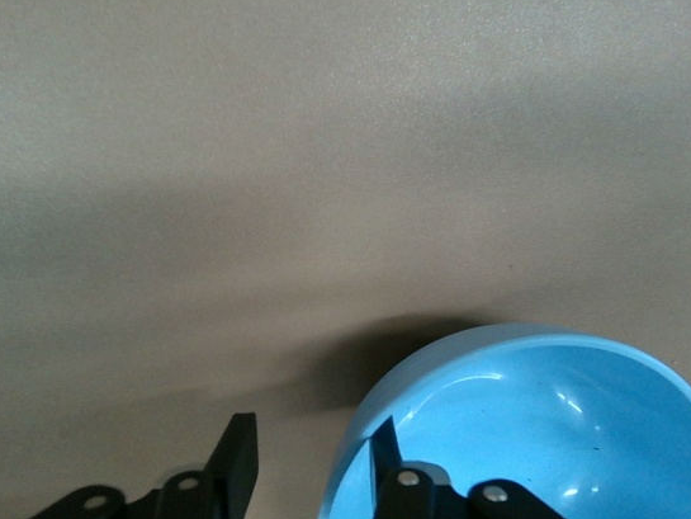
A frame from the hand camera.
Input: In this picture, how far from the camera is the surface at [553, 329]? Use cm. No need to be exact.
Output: 16 cm
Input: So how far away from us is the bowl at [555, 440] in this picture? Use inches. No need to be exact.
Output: 8 in
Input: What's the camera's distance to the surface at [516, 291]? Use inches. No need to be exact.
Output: 8 in
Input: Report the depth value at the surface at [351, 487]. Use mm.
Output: 163 mm
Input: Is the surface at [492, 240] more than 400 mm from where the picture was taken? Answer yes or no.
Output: no
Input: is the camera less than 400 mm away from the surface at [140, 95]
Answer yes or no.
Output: yes
